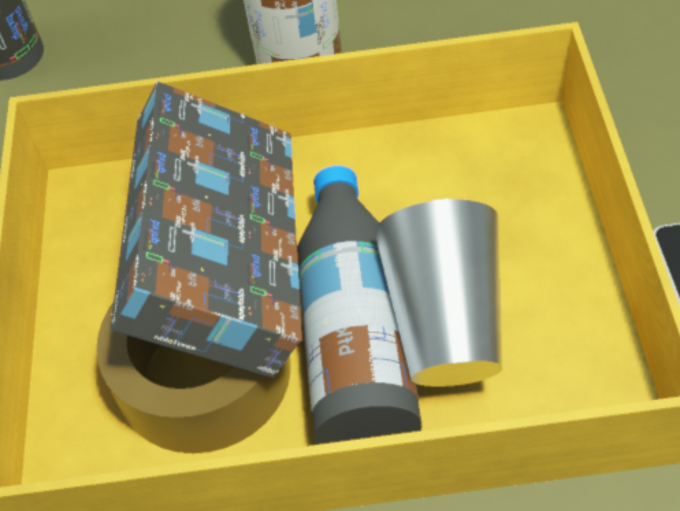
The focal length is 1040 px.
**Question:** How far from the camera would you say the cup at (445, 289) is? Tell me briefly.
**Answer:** Approximately 579mm.

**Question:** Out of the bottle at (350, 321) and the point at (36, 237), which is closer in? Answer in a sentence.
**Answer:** Pretty sure it's the bottle at (350, 321).

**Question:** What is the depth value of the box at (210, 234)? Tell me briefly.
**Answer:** Roughly 591mm from the viewpoint.

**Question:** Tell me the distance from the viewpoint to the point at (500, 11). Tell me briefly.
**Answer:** 845mm, roughly.

